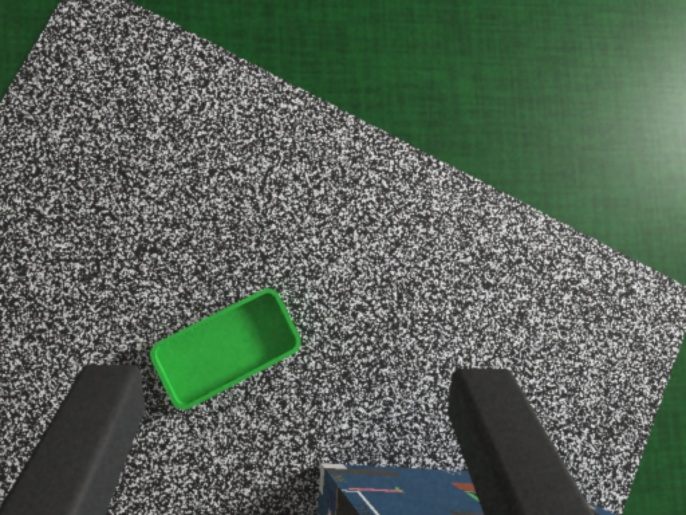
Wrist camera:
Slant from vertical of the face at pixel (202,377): 90°
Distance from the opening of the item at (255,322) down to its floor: 0.8 cm
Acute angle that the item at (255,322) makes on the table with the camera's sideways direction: 28°
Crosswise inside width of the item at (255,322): 3.0 cm
